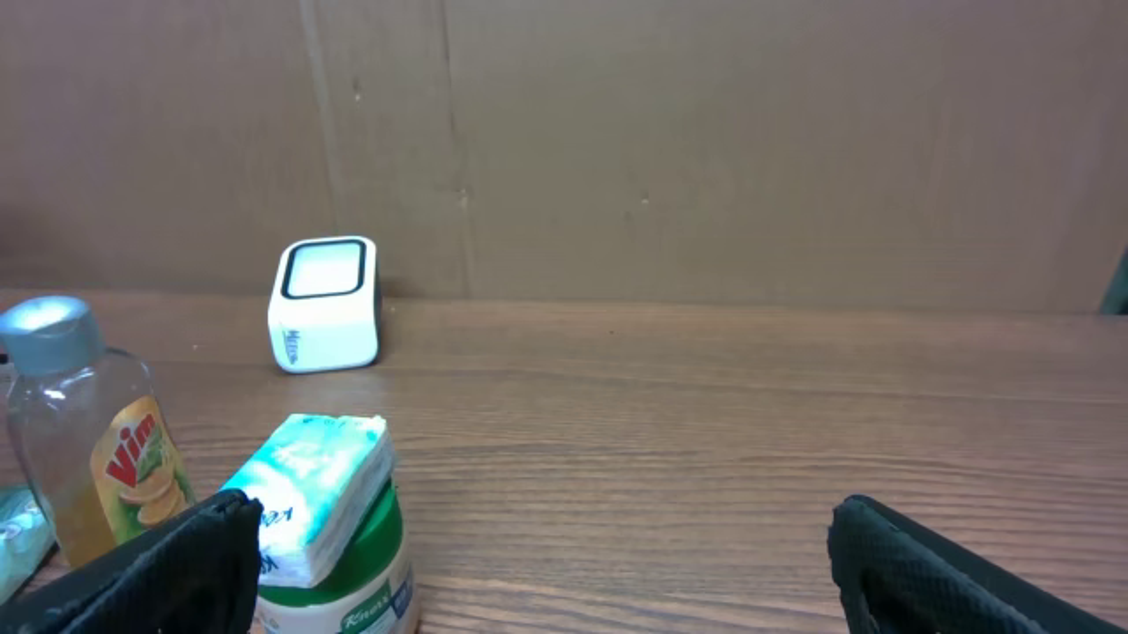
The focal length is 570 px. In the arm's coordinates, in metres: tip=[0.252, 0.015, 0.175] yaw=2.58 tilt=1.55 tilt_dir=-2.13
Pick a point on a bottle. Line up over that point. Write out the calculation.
Bottle: pixel (92, 441)
Going straight down, the gripper lands: below the picture
Offset right in the picture ≈ -0.211 m
Offset up in the picture ≈ 0.131 m
Picture right, in the arm's axes = (cos(yaw), sin(yaw)) = (cos(2.58), sin(2.58)) = (-0.846, 0.533)
Picture up, in the arm's axes = (-sin(yaw), cos(yaw)) = (-0.533, -0.846)
Move = offset right × picture right + offset up × picture up = -0.211 × (-0.846, 0.533) + 0.131 × (-0.533, -0.846) = (0.109, -0.223) m
Goal = tip + move = (0.252, 0.015) + (0.109, -0.223) = (0.361, -0.208) m
Distance to move = √(0.109² + (-0.223)²) = 0.248 m
Lined up to begin with (within 0.02 m)? 0.248 ≥ 0.02, so no
